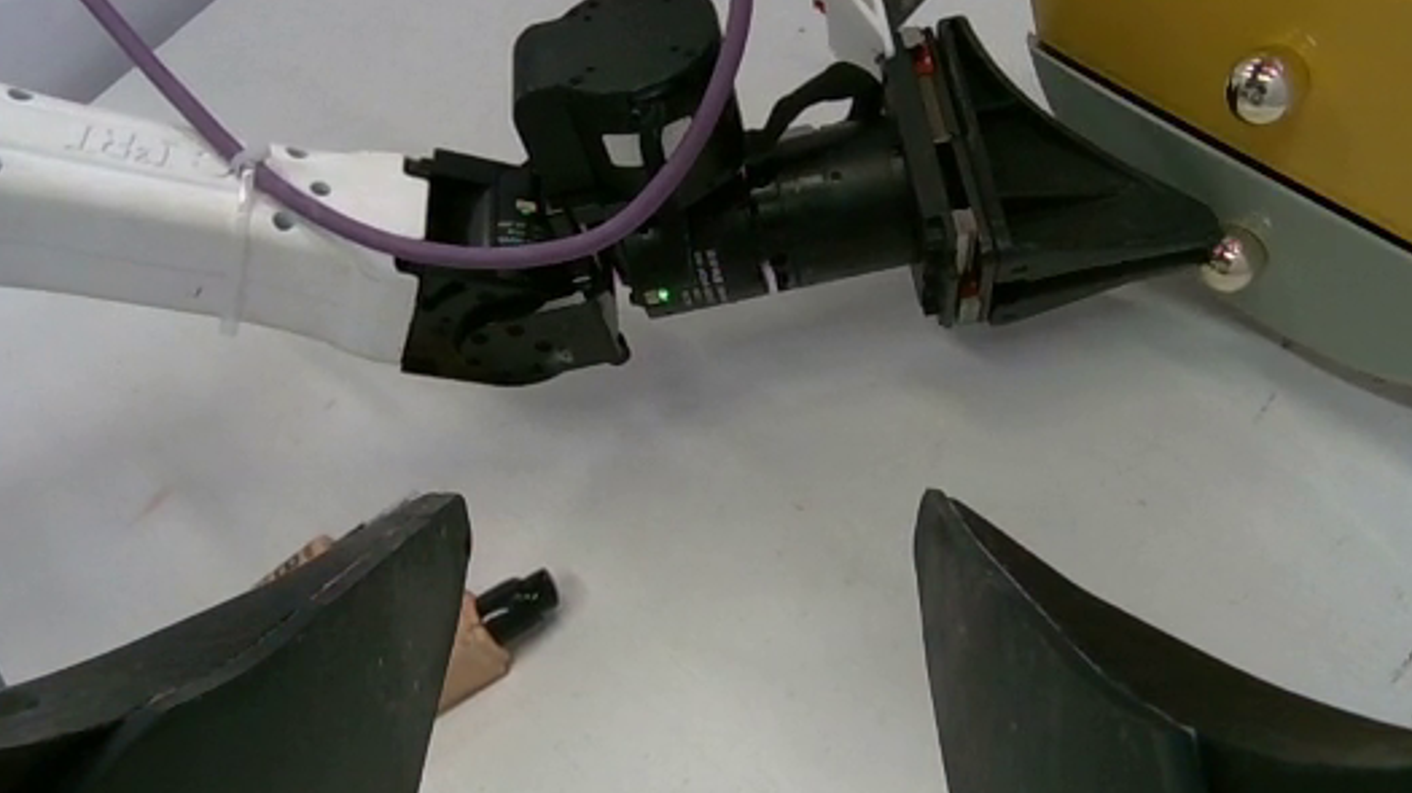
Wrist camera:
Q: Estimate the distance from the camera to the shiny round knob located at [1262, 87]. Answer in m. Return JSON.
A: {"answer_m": 0.305}
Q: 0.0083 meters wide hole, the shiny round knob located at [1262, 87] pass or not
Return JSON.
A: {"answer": false}
